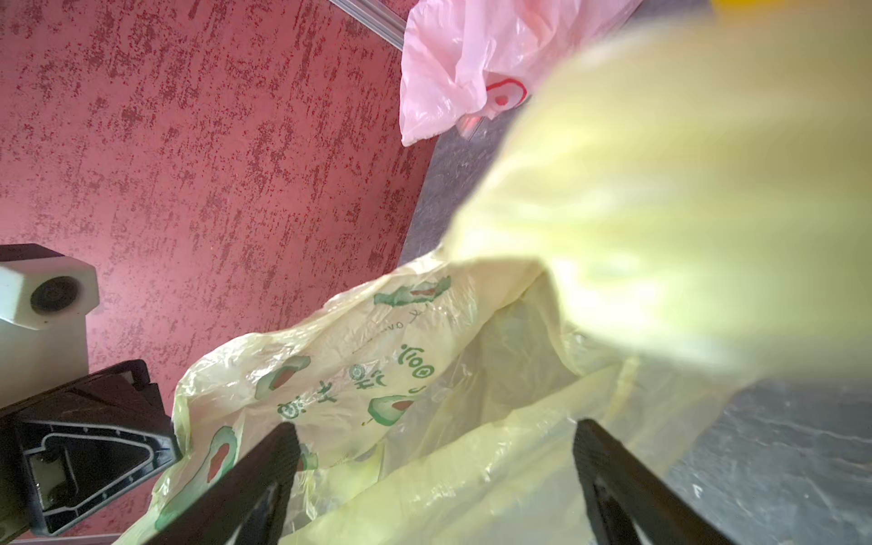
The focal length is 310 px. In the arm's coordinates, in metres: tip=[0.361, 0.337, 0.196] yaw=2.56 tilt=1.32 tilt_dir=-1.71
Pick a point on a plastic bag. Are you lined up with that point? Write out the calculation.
Plastic bag: pixel (483, 50)
Where the gripper would land if lowered straight down: (706, 468)
Error right in the picture ≈ 0.008 m (measured in the arm's xy plane; from this camera angle, the point appears left of the landing spot)
Error up in the picture ≈ 0.294 m
Picture right, in the arm's axes = (cos(yaw), sin(yaw)) = (cos(2.56), sin(2.56)) = (-0.836, 0.549)
Picture up, in the arm's axes = (-sin(yaw), cos(yaw)) = (-0.549, -0.836)
Move = error right × picture right + error up × picture up = 0.008 × (-0.836, 0.549) + 0.294 × (-0.549, -0.836) = (-0.168, -0.241) m
Target = tip + move = (0.361, 0.337) + (-0.168, -0.241) = (0.193, 0.096) m
Distance to move = √((-0.168)² + (-0.241)²) = 0.294 m
Lined up (within 0.02 m)? 0.294 ≥ 0.02, so no
